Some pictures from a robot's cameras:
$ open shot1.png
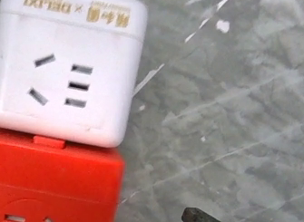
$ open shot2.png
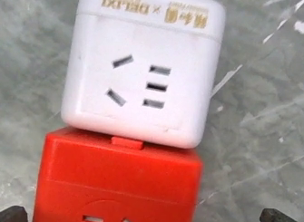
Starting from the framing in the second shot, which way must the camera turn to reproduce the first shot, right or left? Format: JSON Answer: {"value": "right"}
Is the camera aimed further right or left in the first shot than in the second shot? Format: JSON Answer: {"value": "right"}
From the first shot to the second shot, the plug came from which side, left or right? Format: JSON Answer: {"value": "left"}
